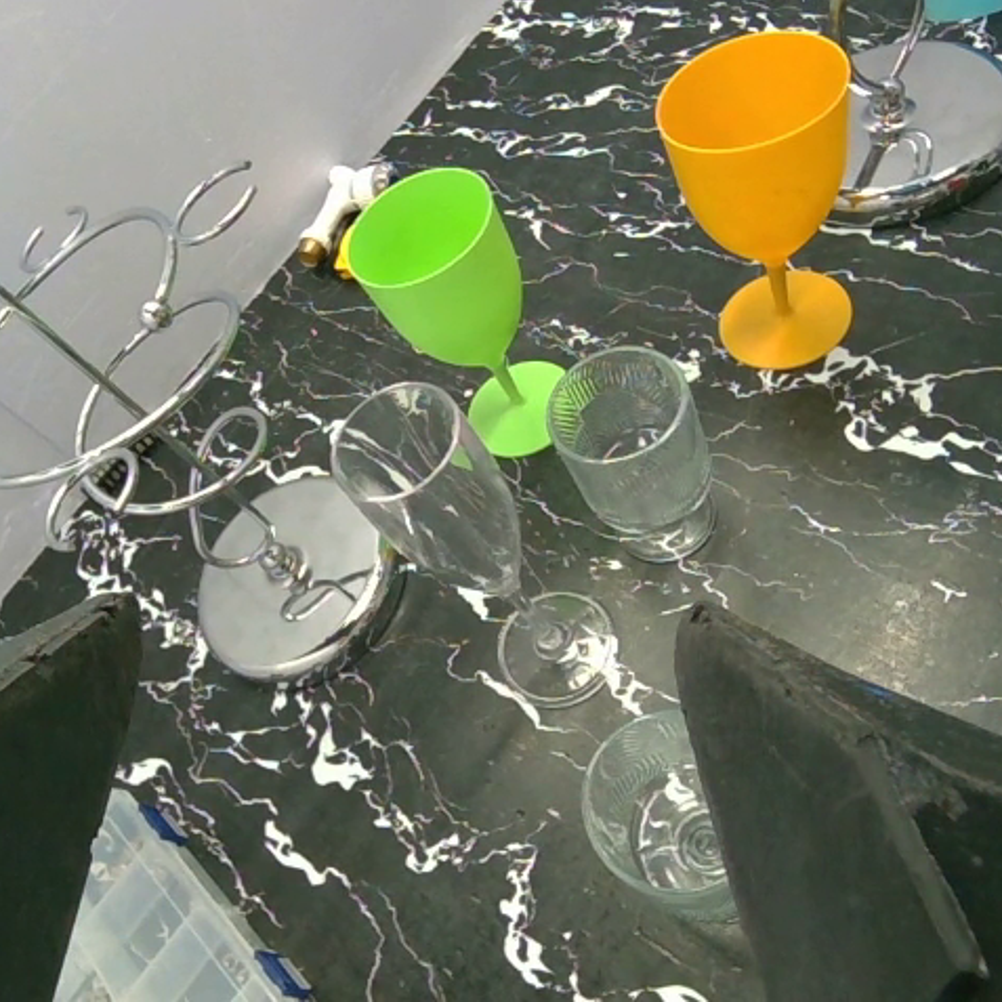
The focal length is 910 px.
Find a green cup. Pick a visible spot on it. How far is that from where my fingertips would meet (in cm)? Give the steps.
Where the fingertips would meet: pixel (403, 615), depth ≈ 14.9 cm
Green cup: pixel (437, 318), depth ≈ 47.0 cm
Ahead = object depth - fingertip depth = 47.0 - 14.9 = 32.1 cm
Right of the fingertips ≈ 1.3 cm
Down from the fingertips ≈ -11.5 cm
Straight-line distance = sqrt(ahead^2 + right^2 + down^2) = sqrt(32.1^2 + 1.3^2 + (-11.5)^2) = 34.1 cm
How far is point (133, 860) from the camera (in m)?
0.499
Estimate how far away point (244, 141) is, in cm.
72.5
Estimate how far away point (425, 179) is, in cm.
48.8
